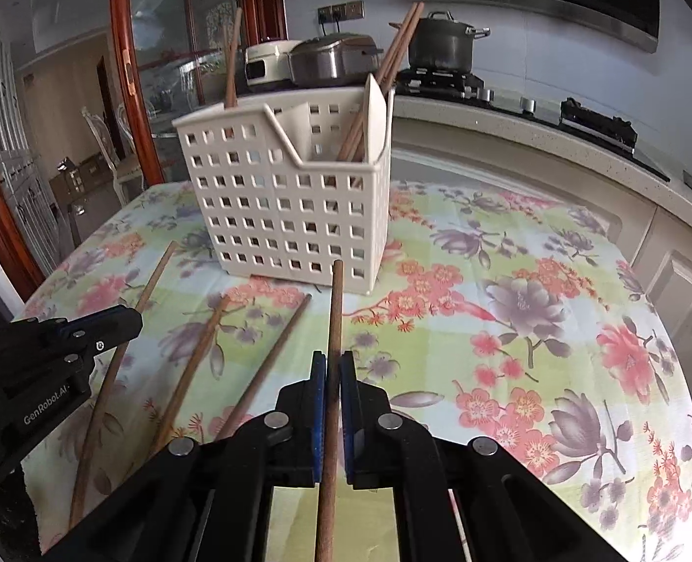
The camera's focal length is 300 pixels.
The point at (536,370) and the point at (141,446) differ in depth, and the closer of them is the point at (141,446).
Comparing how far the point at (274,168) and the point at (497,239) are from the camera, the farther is the point at (497,239).
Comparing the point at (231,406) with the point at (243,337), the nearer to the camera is the point at (231,406).
